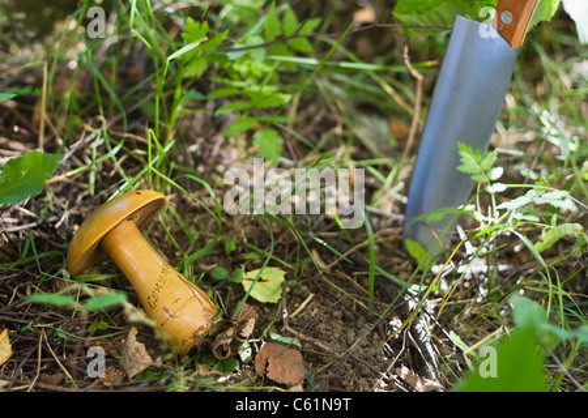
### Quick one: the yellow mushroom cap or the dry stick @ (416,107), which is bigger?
The dry stick

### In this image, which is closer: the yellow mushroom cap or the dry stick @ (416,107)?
The yellow mushroom cap

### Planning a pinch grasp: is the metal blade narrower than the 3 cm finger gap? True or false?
False

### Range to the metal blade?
About 54.2 cm

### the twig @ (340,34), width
About 0.2 cm

